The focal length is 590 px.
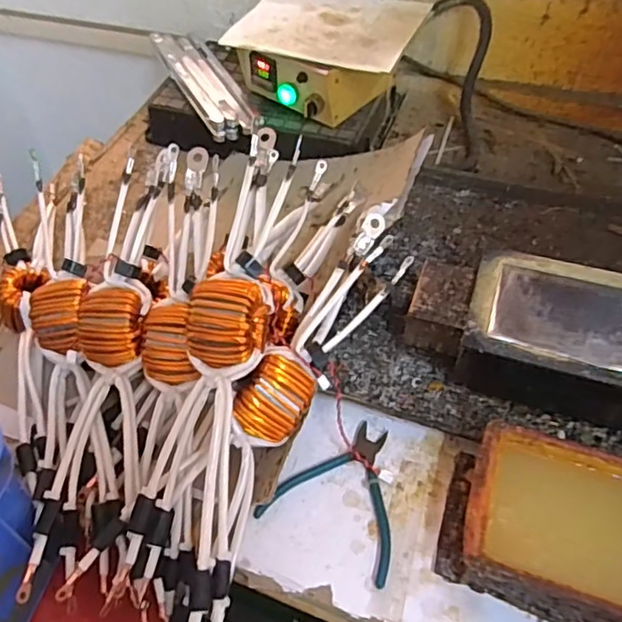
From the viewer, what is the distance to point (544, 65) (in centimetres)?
96.2

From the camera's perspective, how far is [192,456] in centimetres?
56.6

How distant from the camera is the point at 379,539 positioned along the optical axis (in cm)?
53.7

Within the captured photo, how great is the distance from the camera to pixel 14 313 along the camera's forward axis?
2.279 ft

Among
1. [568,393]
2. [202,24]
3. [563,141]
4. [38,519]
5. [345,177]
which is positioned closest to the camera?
[38,519]

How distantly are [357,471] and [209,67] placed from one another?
71.9cm

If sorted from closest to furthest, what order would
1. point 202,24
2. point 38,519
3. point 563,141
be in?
point 38,519 → point 563,141 → point 202,24

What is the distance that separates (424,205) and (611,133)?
1.128 ft

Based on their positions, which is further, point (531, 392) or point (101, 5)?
point (101, 5)

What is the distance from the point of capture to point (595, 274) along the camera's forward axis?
637 millimetres

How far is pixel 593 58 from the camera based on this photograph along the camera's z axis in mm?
930

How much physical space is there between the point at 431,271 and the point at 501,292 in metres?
0.076

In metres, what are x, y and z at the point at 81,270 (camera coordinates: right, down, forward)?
(-0.258, -0.046, 0.652)

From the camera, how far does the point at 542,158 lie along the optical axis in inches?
36.49

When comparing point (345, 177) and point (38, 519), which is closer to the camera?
point (38, 519)

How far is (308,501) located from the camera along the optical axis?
56.3 centimetres

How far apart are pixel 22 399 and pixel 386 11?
2.427 ft

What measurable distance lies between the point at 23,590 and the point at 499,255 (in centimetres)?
56.7

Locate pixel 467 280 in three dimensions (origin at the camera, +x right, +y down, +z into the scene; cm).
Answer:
(16.5, -3.1, 64.1)

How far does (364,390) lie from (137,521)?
10.48 inches

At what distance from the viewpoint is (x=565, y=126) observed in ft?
3.171

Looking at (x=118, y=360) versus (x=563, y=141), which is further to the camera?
(x=563, y=141)

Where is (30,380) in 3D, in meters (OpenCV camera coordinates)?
(-0.314, 0.078, 0.640)
